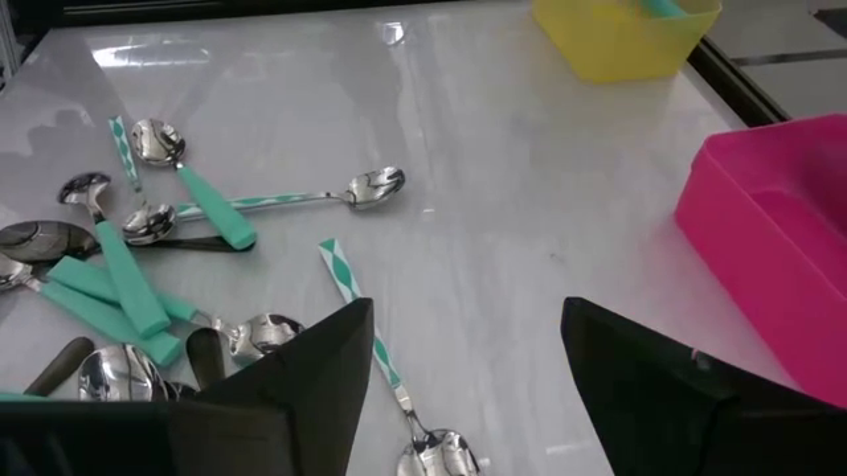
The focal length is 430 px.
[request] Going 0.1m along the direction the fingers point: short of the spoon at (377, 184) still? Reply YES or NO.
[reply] YES
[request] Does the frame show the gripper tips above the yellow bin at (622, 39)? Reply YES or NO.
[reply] NO
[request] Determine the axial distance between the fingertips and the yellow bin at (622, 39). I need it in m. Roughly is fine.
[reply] 0.34
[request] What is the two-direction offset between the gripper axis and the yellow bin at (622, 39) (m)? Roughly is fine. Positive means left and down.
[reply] (-0.17, -0.09)
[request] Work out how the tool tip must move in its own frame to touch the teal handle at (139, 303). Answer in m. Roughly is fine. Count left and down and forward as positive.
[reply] (0.19, 0.07, 0.14)
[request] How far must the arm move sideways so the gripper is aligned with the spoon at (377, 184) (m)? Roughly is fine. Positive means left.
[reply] 0.05
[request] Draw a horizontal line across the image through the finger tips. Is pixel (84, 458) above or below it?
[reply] below
